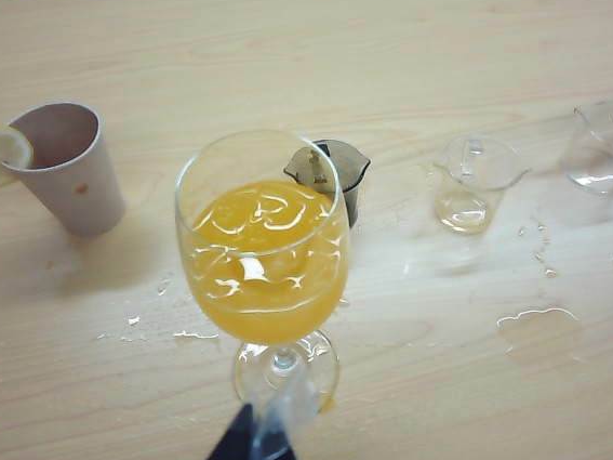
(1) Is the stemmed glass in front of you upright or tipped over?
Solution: Upright
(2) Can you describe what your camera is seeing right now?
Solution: A stemmed glass of orange liquid stands on a light wooden table with spilled drops, a cup with a lemon slice on its rim, and a few small pouring cups behind it.
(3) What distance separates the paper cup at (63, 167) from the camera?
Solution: About 35 cm
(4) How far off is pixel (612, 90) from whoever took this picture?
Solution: About 52 cm
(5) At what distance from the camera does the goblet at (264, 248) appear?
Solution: About 22 cm
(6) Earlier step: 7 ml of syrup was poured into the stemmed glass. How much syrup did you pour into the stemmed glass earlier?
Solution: 7 ml
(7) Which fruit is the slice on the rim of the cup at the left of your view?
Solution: Lemon
